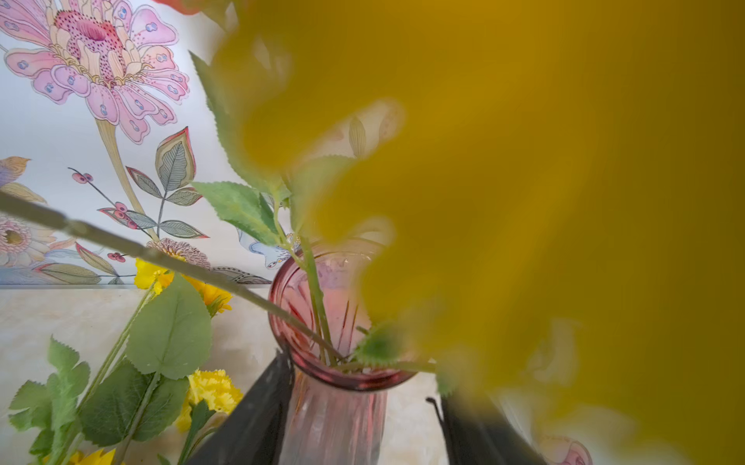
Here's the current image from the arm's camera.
How far are the tips of the gripper jaws from the green stem at [122, 446]?
Answer:
Around 24.8 cm.
how far should the hand go to the side and up or down to be in front of the thick pale stem at [107, 130]
Answer:
28.7 cm left, then 4.5 cm up.
remaining fingertip advance to the thick pale stem at [107, 130]?
Answer:
Around 23.5 cm.
